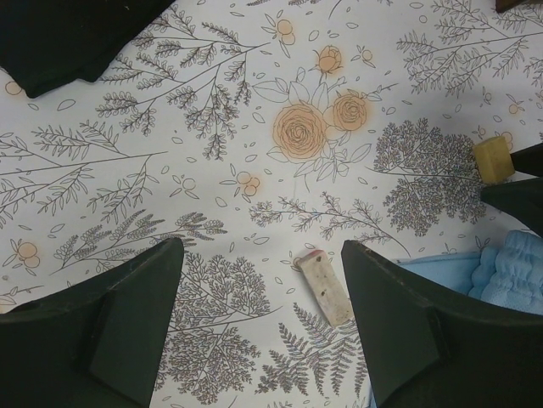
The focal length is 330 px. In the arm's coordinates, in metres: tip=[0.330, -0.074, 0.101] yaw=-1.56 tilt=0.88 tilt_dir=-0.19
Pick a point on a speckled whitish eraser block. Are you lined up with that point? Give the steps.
Speckled whitish eraser block: at (333, 299)
Spot straight below the gripper: (235, 230)
Error right in the image ≈ 0.068 m
Error up in the image ≈ -0.049 m
Image right, in the arm's axes = (cos(yaw), sin(yaw)) = (cos(-1.56), sin(-1.56)) = (0.011, -1.000)
Image up, in the arm's axes = (-sin(yaw), cos(yaw)) = (1.000, 0.011)
Move = error right · image right + error up · image up = 0.068 · (0.011, -1.000) + (-0.049) · (1.000, 0.011) = (-0.048, -0.069) m
New position = tip + move = (0.330, -0.074) + (-0.048, -0.069) = (0.282, -0.143) m
Distance to move = √((-0.048)² + (-0.069)²) = 0.084 m
Lined up (within 0.02 m)? 0.084 ≥ 0.02, so no
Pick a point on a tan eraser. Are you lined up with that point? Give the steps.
Tan eraser: at (493, 157)
Spot straight below the gripper: (235, 230)
Error right in the image ≈ 0.200 m
Error up in the image ≈ 0.054 m
Image right, in the arm's axes = (cos(yaw), sin(yaw)) = (cos(-1.56), sin(-1.56)) = (0.011, -1.000)
Image up, in the arm's axes = (-sin(yaw), cos(yaw)) = (1.000, 0.011)
Move = error right · image right + error up · image up = 0.200 · (0.011, -1.000) + 0.054 · (1.000, 0.011) = (0.056, -0.199) m
New position = tip + move = (0.330, -0.074) + (0.056, -0.199) = (0.386, -0.273) m
Distance to move = √(0.056² + (-0.199)²) = 0.207 m
Lined up (within 0.02 m)? 0.207 ≥ 0.02, so no
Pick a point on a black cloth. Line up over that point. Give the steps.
Black cloth: at (55, 42)
Spot straight below the gripper: (235, 230)
Error right in the image ≈ -0.106 m
Error up in the image ≈ 0.111 m
Image right, in the arm's axes = (cos(yaw), sin(yaw)) = (cos(-1.56), sin(-1.56)) = (0.011, -1.000)
Image up, in the arm's axes = (-sin(yaw), cos(yaw)) = (1.000, 0.011)
Move = error right · image right + error up · image up = -0.106 · (0.011, -1.000) + 0.111 · (1.000, 0.011) = (0.110, 0.107) m
New position = tip + move = (0.330, -0.074) + (0.110, 0.107) = (0.440, 0.033) m
Distance to move = √(0.110² + 0.107²) = 0.153 m
Lined up before the move (within 0.02 m)? 0.153 ≥ 0.02, so no
